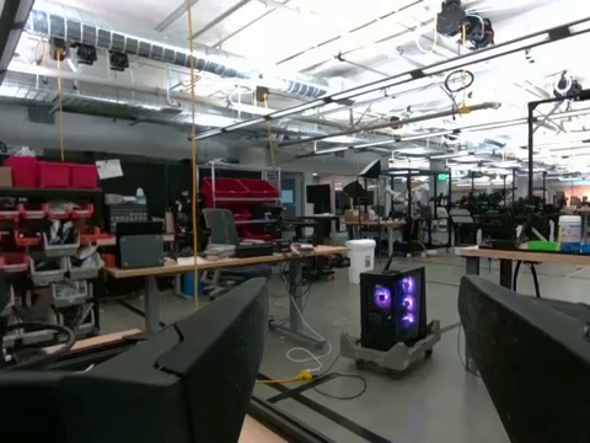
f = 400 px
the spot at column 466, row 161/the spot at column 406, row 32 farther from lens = spot at column 466, row 161
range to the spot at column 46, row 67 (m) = 3.67
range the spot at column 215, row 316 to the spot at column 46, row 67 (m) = 4.42
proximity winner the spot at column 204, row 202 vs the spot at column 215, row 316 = spot at column 215, row 316
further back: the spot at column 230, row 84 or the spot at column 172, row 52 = spot at column 230, row 84
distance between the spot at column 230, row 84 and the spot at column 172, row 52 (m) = 1.04
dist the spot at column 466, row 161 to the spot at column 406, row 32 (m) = 1.86
